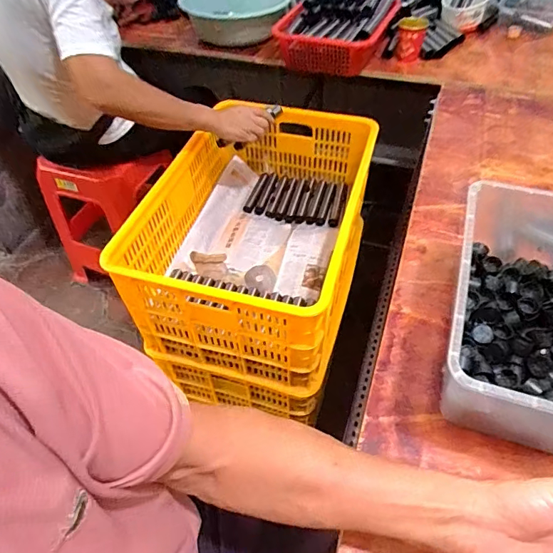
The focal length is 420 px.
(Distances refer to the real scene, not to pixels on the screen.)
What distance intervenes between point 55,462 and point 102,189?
1.039 meters

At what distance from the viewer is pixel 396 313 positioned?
59.6 cm

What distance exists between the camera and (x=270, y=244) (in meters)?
1.046

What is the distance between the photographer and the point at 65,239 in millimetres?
1326

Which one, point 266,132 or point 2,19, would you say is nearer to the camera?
point 2,19

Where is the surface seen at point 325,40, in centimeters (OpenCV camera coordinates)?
(11.3, -54.5, 97.8)

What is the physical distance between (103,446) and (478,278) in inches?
18.99

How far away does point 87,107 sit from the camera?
929 millimetres

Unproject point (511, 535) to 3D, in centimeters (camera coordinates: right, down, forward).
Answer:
(18.4, 20.3, 33.0)

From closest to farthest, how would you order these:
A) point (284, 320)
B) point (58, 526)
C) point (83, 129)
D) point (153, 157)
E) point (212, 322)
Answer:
1. point (58, 526)
2. point (284, 320)
3. point (212, 322)
4. point (83, 129)
5. point (153, 157)

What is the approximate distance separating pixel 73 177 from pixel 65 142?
100 mm

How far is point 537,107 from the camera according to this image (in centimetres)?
89.3

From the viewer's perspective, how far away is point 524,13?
3.632ft

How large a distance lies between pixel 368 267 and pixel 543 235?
79.4 cm

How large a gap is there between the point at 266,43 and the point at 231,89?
31.5 cm

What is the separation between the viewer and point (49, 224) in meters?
1.616

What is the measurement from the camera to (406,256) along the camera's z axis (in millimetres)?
656

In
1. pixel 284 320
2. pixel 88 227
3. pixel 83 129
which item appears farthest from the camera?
pixel 88 227

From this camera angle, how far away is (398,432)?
49.2 cm

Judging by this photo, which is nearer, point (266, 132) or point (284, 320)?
point (284, 320)

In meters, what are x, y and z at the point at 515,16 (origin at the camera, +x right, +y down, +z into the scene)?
(0.629, -0.683, 1.111)

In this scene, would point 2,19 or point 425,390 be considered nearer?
point 425,390

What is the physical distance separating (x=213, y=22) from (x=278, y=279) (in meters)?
0.698
